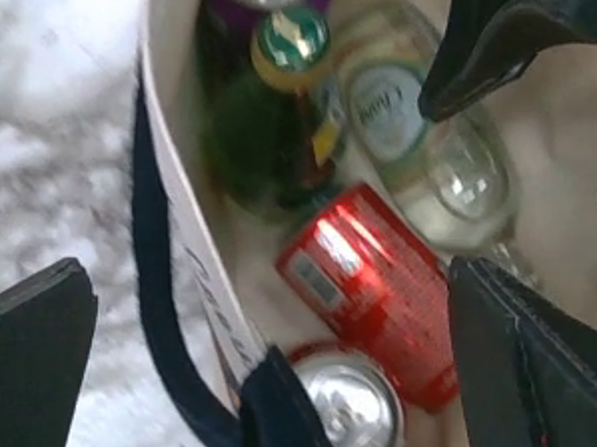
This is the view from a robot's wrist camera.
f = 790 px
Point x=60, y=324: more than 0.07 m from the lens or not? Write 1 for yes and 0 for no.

1

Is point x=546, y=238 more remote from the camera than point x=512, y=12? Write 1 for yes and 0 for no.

1

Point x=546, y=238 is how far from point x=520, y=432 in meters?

~0.311 m

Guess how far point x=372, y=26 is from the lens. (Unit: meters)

~0.404 m

